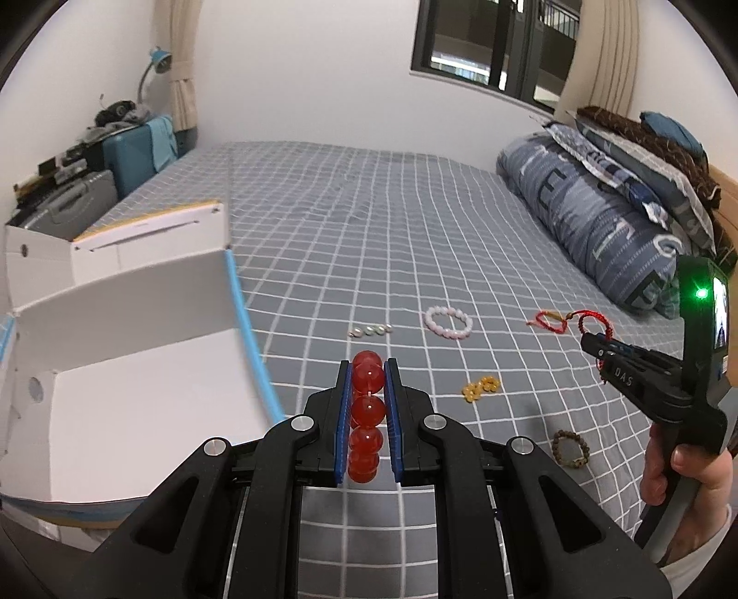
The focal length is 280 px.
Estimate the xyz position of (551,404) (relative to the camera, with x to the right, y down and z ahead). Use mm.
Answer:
(247, 137, 303)

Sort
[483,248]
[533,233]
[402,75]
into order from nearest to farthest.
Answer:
[483,248] → [533,233] → [402,75]

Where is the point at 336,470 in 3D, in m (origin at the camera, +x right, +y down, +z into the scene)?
(-0.007, 0.042, 0.062)

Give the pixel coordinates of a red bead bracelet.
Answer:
[367,410]

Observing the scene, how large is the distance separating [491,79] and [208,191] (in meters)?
1.309

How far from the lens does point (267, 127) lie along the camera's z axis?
1017 mm

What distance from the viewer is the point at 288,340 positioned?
341 millimetres

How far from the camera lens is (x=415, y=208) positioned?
0.778 metres

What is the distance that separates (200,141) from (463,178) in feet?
3.981

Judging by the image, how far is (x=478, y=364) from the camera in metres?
0.349

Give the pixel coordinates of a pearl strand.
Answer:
[370, 330]

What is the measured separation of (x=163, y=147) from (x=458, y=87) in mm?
1256

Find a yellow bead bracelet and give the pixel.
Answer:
[481,388]

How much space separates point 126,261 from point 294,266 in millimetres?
328

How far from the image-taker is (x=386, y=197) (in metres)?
0.811

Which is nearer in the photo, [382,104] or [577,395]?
[577,395]

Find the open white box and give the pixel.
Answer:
(116, 396)

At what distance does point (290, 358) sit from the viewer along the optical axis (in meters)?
0.320

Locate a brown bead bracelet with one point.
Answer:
(572, 448)

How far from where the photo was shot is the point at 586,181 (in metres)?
0.614

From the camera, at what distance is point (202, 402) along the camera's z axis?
25.5 centimetres

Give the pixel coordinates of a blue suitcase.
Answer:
(139,152)

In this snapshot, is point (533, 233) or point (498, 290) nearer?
point (498, 290)
